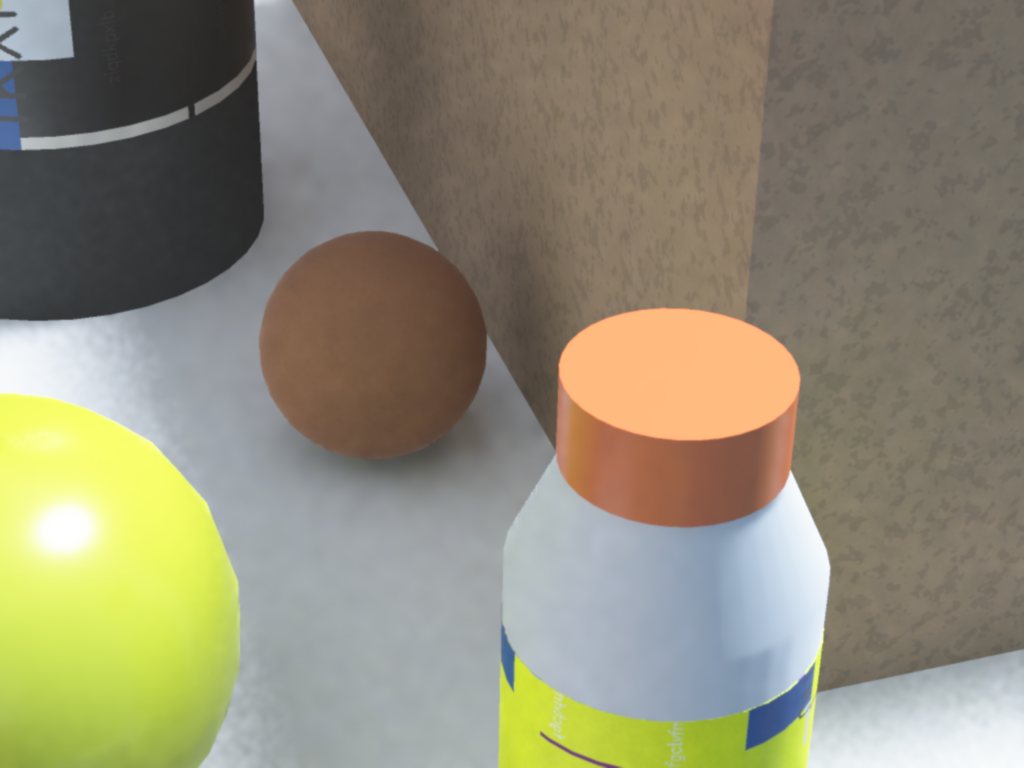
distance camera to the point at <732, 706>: 283mm
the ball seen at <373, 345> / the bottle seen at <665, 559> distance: 134mm
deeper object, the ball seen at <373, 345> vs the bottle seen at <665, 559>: the ball
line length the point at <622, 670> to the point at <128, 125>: 210mm
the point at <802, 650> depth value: 287mm
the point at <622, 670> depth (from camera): 279mm
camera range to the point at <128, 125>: 447mm
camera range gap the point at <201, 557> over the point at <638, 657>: 42mm
